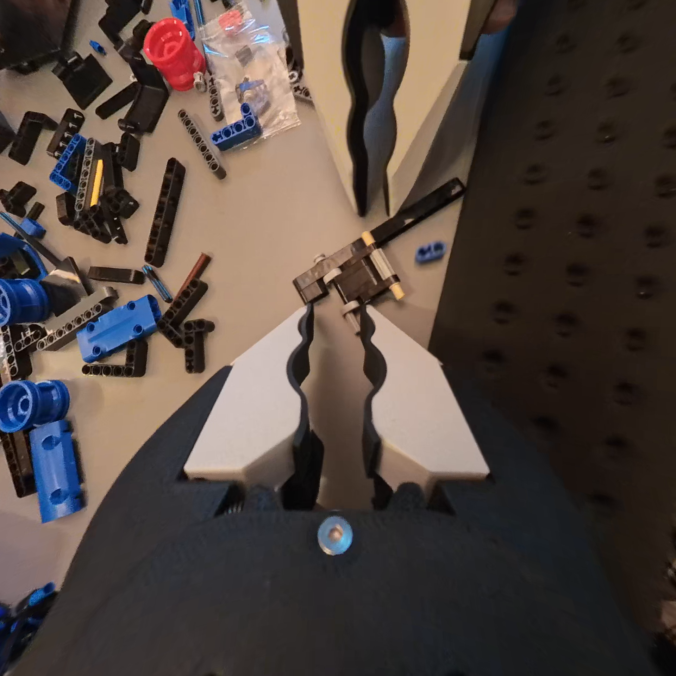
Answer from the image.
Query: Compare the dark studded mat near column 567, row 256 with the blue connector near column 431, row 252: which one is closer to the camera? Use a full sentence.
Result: In this photo, of the dark studded mat near column 567, row 256 and the blue connector near column 431, row 252, the one closer to the camera is the dark studded mat.
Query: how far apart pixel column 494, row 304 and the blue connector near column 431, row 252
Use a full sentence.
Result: The segment joining pixel column 494, row 304 and the blue connector near column 431, row 252 has a length of 1.7 inches.
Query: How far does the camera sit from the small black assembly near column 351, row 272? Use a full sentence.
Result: Looking through the camera, the small black assembly near column 351, row 272 is about 5.9 inches away.
